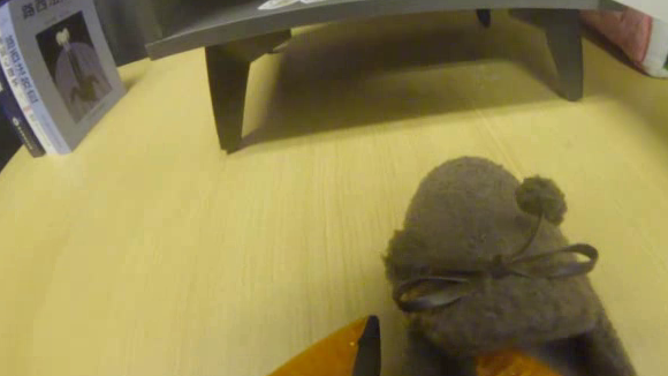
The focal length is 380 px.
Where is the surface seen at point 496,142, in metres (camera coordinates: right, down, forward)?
(0.134, -0.044, 0.289)

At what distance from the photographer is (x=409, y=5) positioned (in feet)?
0.749

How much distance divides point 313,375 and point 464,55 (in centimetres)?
43.8

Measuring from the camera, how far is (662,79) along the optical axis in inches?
12.91

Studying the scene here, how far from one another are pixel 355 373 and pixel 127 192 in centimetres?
31.5

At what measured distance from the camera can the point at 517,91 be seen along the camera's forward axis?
0.343m

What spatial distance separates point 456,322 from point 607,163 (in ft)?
0.754

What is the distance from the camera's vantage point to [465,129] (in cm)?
31.0

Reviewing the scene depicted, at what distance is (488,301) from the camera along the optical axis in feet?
0.396

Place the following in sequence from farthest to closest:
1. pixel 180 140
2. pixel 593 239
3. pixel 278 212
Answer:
1. pixel 180 140
2. pixel 278 212
3. pixel 593 239

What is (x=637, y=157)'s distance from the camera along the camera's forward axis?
242 mm

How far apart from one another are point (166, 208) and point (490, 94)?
332 mm

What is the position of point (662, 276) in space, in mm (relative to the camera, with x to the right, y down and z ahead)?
(199, 68, 163)

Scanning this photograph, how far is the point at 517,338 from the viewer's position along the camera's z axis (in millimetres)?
110

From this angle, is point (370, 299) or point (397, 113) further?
point (397, 113)

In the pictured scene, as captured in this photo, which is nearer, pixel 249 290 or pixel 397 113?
pixel 249 290

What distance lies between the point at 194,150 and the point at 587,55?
49.9cm

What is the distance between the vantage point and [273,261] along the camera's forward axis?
0.807 ft

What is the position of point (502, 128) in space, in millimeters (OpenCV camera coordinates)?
(145, -60, 302)

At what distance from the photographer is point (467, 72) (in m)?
0.389

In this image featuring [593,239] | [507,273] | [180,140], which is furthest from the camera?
[180,140]

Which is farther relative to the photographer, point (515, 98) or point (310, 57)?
point (310, 57)

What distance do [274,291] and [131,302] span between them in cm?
11.8
